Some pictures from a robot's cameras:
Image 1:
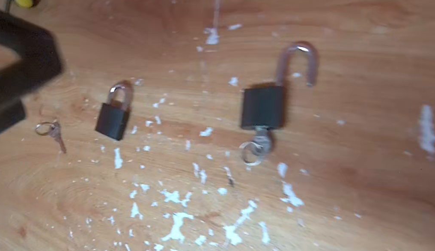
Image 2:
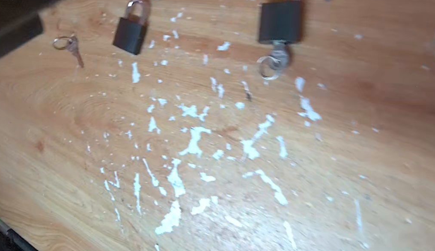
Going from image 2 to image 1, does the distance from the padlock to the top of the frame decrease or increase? increase
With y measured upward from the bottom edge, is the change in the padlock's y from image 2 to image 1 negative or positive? negative
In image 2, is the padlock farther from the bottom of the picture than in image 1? yes
